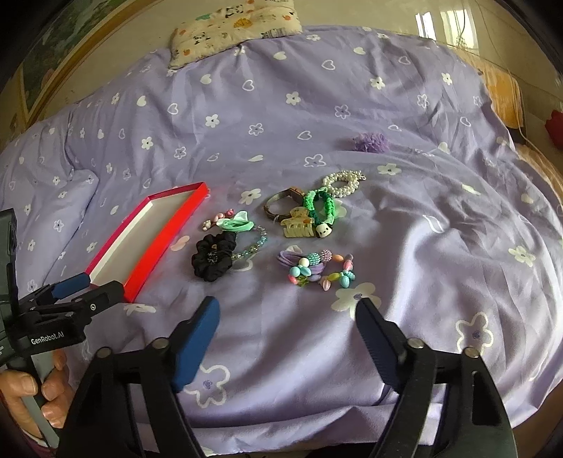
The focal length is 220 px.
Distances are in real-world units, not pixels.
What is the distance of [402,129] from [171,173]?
2.161 feet

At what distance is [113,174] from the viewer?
59.4 centimetres

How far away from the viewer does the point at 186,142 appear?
1.847ft

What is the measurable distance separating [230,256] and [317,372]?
16.5cm

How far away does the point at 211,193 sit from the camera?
0.429 metres

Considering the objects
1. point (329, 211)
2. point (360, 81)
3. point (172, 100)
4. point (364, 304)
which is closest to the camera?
point (364, 304)

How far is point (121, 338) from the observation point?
17.1 centimetres

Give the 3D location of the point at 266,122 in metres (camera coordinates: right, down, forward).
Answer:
(-0.057, -0.336, 0.543)

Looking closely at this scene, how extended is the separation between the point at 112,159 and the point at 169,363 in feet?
2.856

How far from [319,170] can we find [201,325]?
0.345m

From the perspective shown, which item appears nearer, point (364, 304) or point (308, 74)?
point (364, 304)

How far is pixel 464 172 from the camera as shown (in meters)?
0.289

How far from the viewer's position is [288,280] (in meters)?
0.213

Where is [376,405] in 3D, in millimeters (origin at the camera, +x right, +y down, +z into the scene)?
(65, 118, 113)

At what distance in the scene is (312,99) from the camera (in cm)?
50.3

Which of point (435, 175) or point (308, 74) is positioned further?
point (308, 74)

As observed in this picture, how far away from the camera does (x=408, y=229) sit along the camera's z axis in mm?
206
